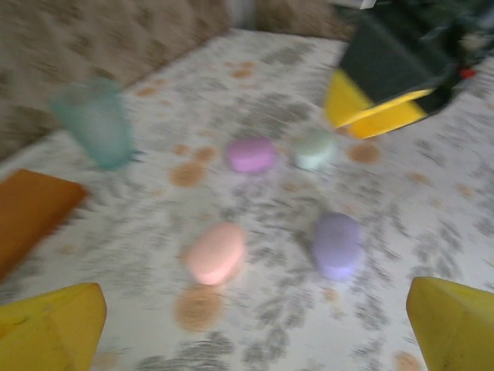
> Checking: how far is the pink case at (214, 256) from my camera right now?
~25.8cm.
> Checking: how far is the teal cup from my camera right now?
~32.9cm.
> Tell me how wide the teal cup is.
~6.5cm.
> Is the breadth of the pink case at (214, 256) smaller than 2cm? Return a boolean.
False
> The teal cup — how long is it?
~10.8cm.
